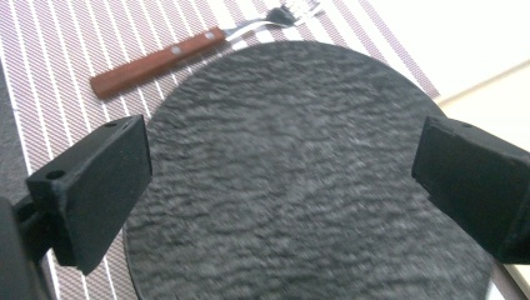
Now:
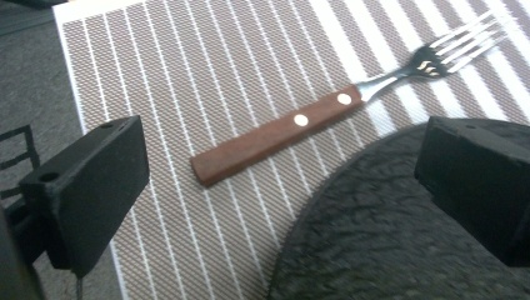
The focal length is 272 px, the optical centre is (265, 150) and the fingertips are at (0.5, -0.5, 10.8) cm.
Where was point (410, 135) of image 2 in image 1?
[260, 49]
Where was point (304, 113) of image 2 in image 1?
[180, 45]
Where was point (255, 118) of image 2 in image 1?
[143, 46]
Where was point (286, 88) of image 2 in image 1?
[168, 24]
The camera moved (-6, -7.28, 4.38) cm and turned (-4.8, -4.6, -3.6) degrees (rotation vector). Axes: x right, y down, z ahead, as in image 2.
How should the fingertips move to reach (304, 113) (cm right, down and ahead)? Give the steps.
In image 1: (180, 45)
Lens distortion: small
Without the rotation = (180, 45) rotated by (4.8, 4.6, 3.6) degrees = (208, 16)
Parallax in y = 16 - 113 = -97 px
Pixels from centre = 16 - 150 = -134 px
Depth = (focal length * move down - pixels from centre * move ahead) / parallax = (272 * (-7.28) - (-134) * 4.38) / (-97) = (-1980.16 - (-586.92)) / (-97) = -1393.24 / (-97) = 14.4 cm
Right of the camera = (x - centre x) * depth / focal length = (304 - 265) * 14.4 / 272 = 2.1 cm
Down from the camera = (y - centre y) * depth / focal length = (113 - 150) * 14.4 / 272 = -2.0 cm
From the fingertips = (right, down, depth) - fingertips = (2.1, -2.0, 14.4) - (0.5, -0.5, 10.8) = (1.6, -1.5, 3.6) cm
Is that point where the fingertips would close? no
